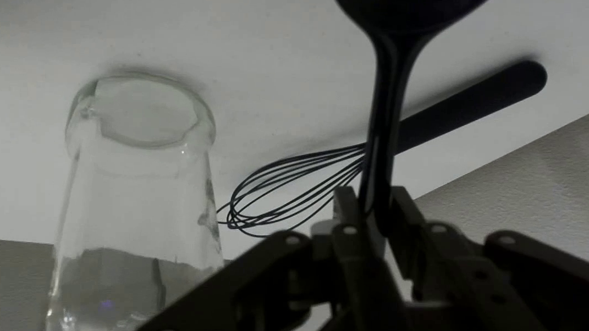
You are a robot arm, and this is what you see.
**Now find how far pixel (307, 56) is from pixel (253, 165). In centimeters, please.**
12.8 centimeters.

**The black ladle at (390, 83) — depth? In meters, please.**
0.138 meters.

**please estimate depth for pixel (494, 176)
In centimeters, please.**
61.5 centimeters.

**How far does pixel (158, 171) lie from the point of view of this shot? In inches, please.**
8.7 inches.

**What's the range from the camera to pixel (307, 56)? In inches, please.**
9.5 inches.

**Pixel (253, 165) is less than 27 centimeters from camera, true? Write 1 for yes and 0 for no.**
0

